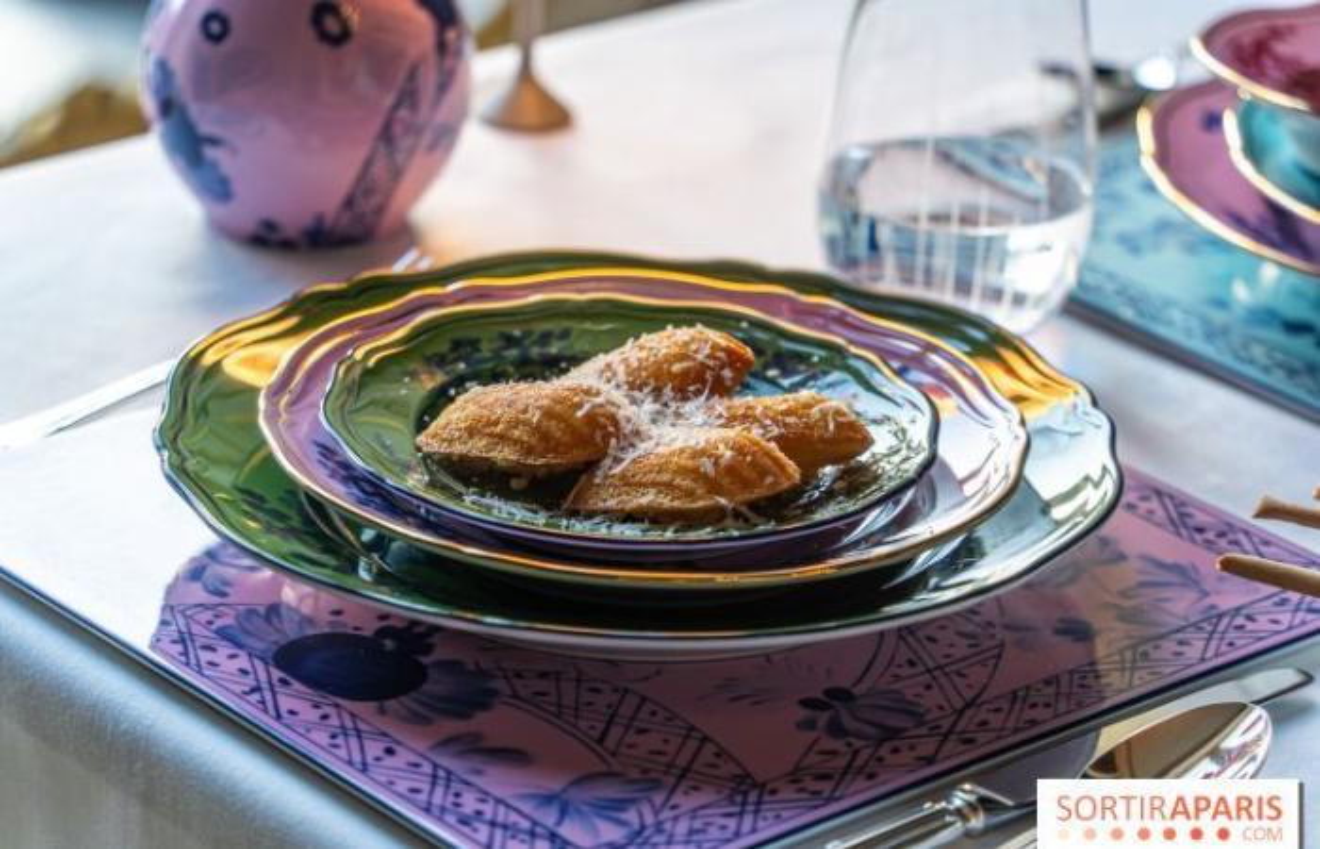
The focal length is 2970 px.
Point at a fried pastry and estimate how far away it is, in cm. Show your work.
Pixel: (687, 478)
Edges: (568, 497), (796, 466)
Span in pixels = sqrt((796 - 568)^2 + (497 - 466)^2) = 230 px
True span: about 7.1 cm
Distance = focal length * true span / span in pixels = 2970 * 7.1 / 230 = 91.7 cm
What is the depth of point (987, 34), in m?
1.230
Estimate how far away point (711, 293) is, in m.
1.100
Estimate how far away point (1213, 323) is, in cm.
125.5
